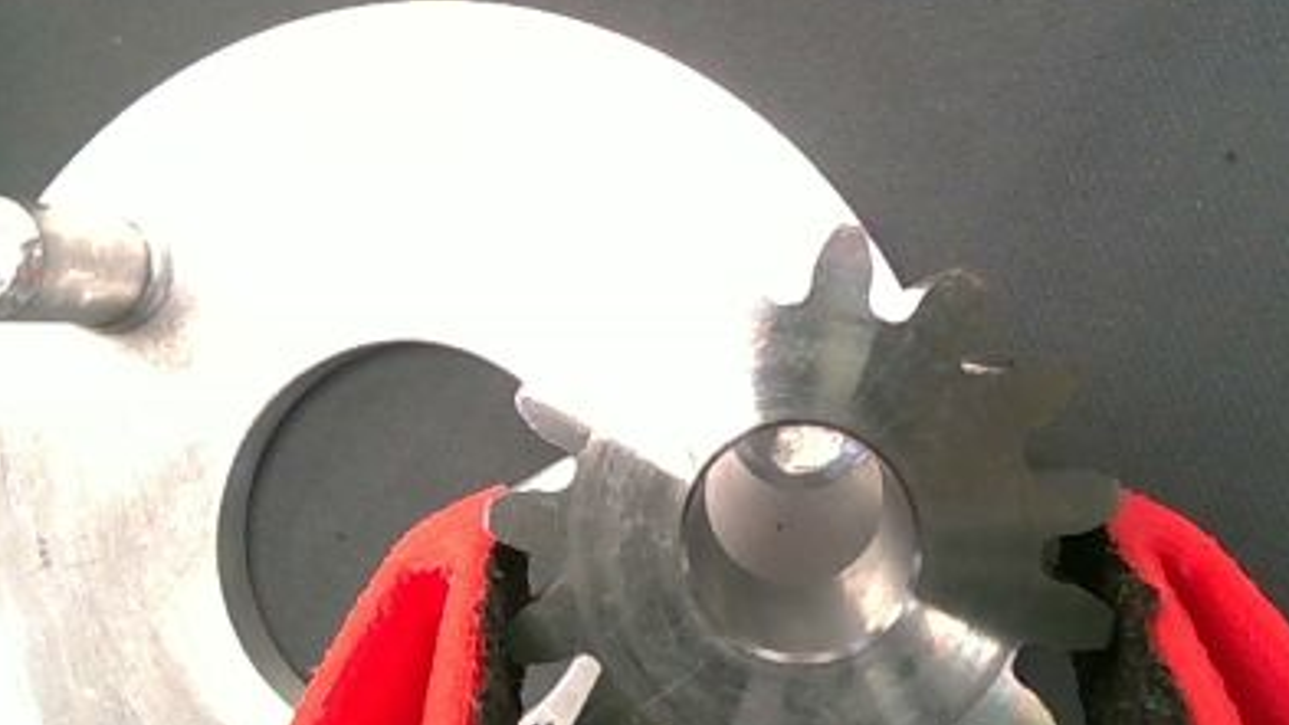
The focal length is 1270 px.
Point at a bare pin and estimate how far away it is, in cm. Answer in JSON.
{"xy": [31, 257], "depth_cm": 14.0}
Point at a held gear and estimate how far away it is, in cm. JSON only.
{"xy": [801, 588], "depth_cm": 8.7}
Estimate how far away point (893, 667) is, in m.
0.08
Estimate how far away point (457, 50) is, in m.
0.16
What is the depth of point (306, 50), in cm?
16.0
